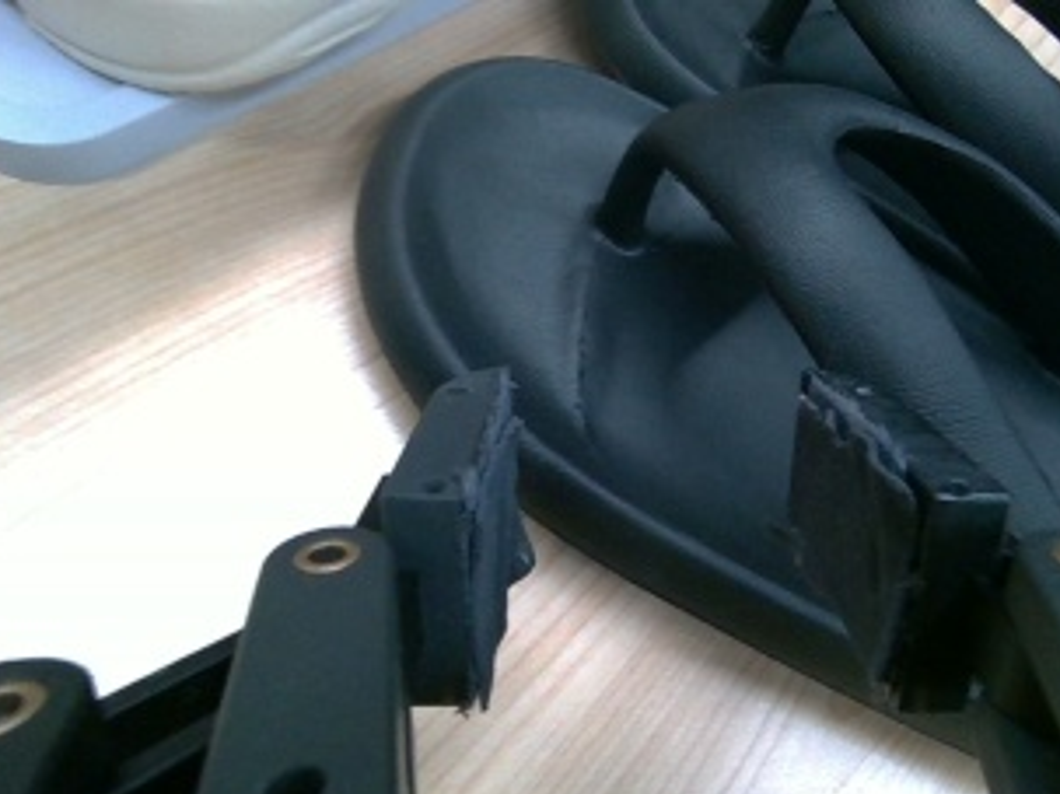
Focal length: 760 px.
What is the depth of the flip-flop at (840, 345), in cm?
16.9
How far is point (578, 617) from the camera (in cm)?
15.8
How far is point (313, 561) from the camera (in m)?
0.072
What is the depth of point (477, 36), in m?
0.212
